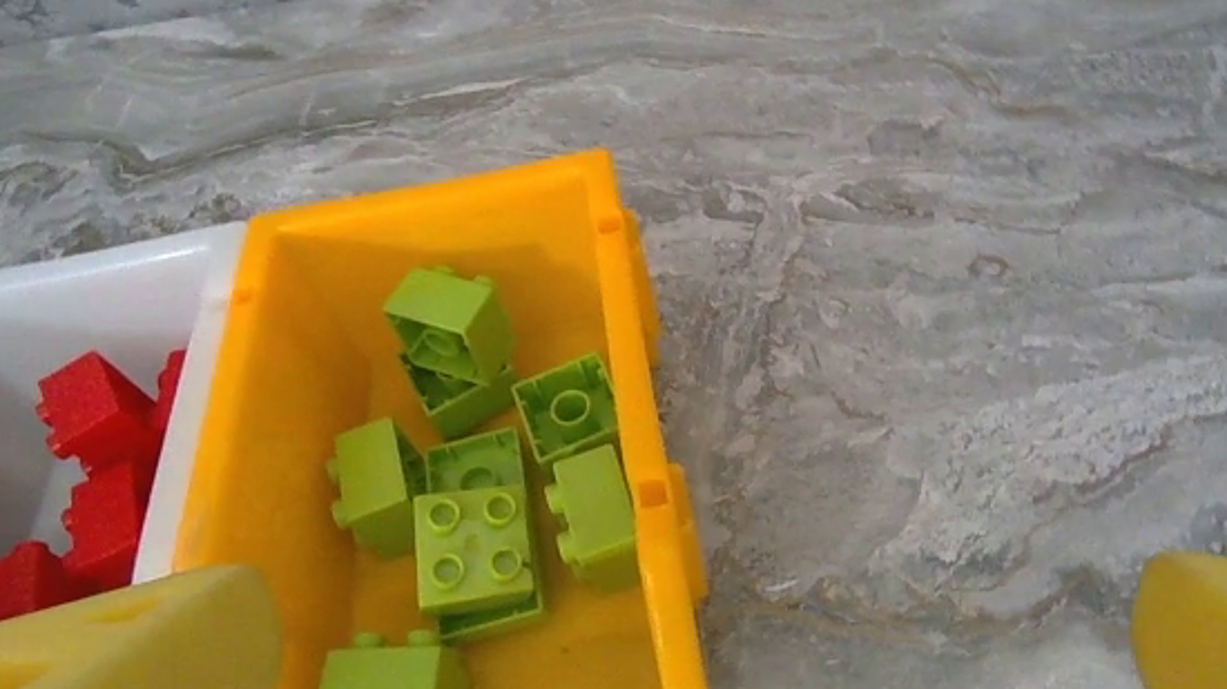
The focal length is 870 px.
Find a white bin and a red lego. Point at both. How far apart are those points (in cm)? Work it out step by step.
White bin: at (146, 299), depth ~ 28.3 cm
Red lego: at (92, 404), depth ~ 27.8 cm
Offset in the image plane ~ 3.6 cm
Depth offset = 28.3 - 27.8 = 0.5 cm
Total distance = sqrt(offset in the image plane**2 + depth offset**2) = sqrt(3.6**2 + 0.5**2) = 3.6 cm
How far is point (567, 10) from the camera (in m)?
0.467
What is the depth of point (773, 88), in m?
0.409
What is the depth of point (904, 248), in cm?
34.2
